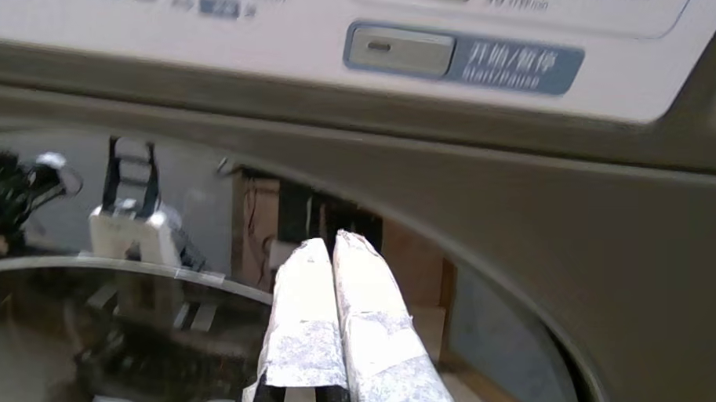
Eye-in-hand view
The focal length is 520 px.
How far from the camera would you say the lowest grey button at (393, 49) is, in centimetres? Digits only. 15.0
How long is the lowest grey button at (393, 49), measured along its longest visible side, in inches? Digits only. 1.2
